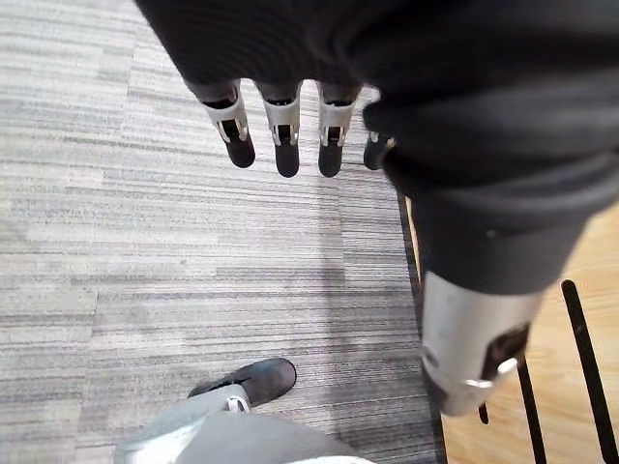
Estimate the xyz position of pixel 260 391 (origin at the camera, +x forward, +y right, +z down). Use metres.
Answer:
(0.518, -0.101, 0.266)

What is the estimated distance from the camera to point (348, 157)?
78.2cm

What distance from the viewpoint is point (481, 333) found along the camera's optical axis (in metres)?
0.072

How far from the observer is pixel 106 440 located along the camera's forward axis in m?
0.482

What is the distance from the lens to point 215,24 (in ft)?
0.223

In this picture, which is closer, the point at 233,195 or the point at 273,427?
the point at 273,427

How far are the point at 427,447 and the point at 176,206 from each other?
2.388 feet

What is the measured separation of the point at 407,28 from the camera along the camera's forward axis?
0.160 feet

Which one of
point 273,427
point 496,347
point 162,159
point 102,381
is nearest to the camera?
point 496,347

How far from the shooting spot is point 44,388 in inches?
19.09

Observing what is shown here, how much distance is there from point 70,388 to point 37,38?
0.745 m

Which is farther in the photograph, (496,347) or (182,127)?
(182,127)

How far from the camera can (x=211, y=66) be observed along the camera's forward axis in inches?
3.30

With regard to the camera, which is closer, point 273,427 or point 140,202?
point 273,427

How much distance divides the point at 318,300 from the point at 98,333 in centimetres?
41.7

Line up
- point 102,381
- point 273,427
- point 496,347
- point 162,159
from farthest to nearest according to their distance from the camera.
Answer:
point 162,159 → point 102,381 → point 273,427 → point 496,347

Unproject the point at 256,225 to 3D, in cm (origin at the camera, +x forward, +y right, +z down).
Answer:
(66.0, -13.8, -3.4)

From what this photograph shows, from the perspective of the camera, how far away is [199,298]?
23.01 inches

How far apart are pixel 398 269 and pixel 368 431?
0.356 metres

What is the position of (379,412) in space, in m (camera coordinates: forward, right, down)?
(0.605, 0.128, 0.354)

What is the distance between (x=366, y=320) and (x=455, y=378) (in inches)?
23.84

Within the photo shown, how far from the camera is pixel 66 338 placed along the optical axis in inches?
20.16

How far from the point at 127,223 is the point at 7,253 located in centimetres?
19.9
